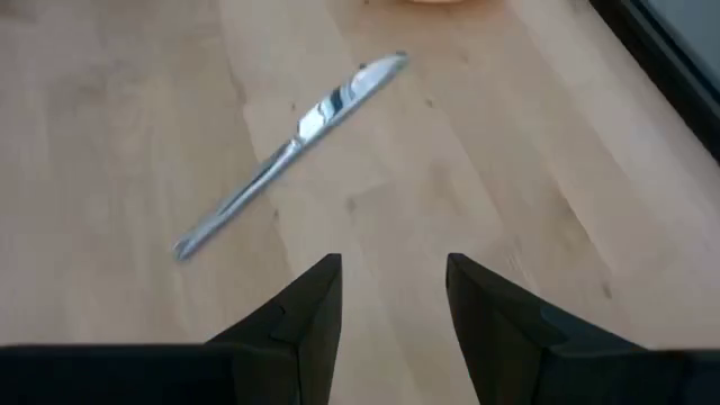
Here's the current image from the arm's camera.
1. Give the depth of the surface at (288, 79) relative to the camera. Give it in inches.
Around 11.2 in
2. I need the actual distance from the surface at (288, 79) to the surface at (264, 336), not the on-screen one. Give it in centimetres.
Around 25.9 cm
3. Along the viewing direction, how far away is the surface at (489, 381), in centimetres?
Around 7.9 cm
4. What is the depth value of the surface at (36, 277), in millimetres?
Around 236 mm
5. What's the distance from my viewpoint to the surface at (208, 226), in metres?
Around 0.245 m
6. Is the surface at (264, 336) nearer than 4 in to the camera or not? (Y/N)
Y
